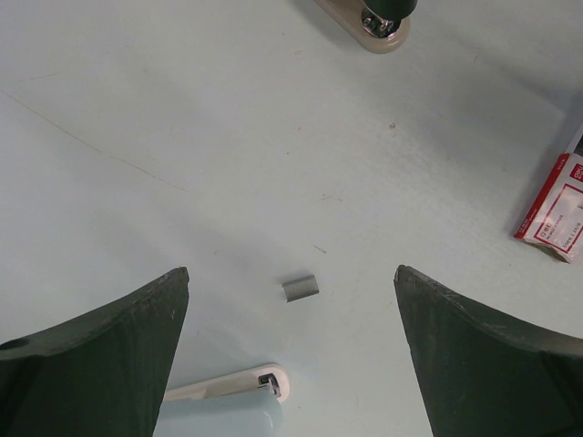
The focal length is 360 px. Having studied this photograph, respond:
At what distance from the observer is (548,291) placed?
0.851ft

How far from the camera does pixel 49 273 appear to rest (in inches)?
11.21

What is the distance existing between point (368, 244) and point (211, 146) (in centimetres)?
13.8

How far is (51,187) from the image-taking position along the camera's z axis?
27.8 centimetres

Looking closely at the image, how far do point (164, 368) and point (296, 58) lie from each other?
0.220 metres

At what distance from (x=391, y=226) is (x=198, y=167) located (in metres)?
0.151

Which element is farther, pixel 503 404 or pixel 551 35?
pixel 551 35

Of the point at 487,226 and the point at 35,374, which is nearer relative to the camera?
the point at 35,374

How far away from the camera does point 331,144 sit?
0.260 meters

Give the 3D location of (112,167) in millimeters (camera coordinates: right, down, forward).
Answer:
(-141, -42, 273)

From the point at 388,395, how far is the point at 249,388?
0.108 metres

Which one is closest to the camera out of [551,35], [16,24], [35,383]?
[35,383]

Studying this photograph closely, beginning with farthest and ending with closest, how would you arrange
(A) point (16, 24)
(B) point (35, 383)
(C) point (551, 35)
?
(A) point (16, 24), (C) point (551, 35), (B) point (35, 383)

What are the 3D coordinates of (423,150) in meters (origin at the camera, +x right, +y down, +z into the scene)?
(0.093, -0.051, 0.256)

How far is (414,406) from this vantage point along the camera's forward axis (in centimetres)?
27.4

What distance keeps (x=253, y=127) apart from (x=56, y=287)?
0.205 m

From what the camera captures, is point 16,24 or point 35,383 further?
point 16,24

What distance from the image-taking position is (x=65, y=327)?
0.086 meters

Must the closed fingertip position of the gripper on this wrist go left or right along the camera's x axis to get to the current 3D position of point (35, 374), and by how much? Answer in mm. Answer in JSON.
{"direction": "left", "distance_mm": 44}

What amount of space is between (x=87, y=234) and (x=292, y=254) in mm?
163

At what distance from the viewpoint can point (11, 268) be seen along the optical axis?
28.7 centimetres

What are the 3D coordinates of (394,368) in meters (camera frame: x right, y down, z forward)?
(0.077, 0.113, 0.272)

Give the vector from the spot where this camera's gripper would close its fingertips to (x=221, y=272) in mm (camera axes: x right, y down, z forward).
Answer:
(-54, 22, 125)

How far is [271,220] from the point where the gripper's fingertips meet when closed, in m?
0.121

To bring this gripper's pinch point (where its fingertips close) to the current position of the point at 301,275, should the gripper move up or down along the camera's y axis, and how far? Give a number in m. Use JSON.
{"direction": "down", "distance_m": 0.023}

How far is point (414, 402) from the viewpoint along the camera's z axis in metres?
0.273

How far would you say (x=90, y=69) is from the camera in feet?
0.877
